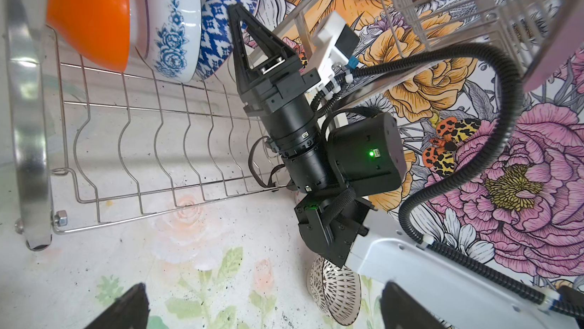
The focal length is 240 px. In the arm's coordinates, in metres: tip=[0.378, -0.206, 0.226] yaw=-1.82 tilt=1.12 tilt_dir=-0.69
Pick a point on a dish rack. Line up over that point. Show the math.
Dish rack: at (27, 105)
Going straight down, the gripper lands at: (117, 299)
Gap right in the image ≈ -0.095 m
Gap up in the image ≈ 0.076 m
Image right, in the arm's axes = (cos(yaw), sin(yaw)) = (cos(-1.82), sin(-1.82)) = (-0.247, -0.969)
Image up, in the arm's axes = (-sin(yaw), cos(yaw)) = (0.969, -0.247)
Move = gap right · image right + gap up · image up = -0.095 · (-0.247, -0.969) + 0.076 · (0.969, -0.247) = (0.097, 0.073) m
New position = tip + move = (0.378, -0.206) + (0.097, 0.073) = (0.475, -0.133) m
Length of the move = √(0.097² + 0.073²) = 0.121 m
Lined up already (within 0.02 m)? 0.121 ≥ 0.02, so no
